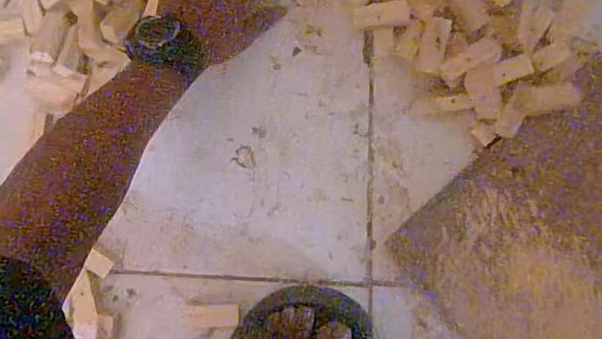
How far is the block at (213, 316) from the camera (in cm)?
50.9
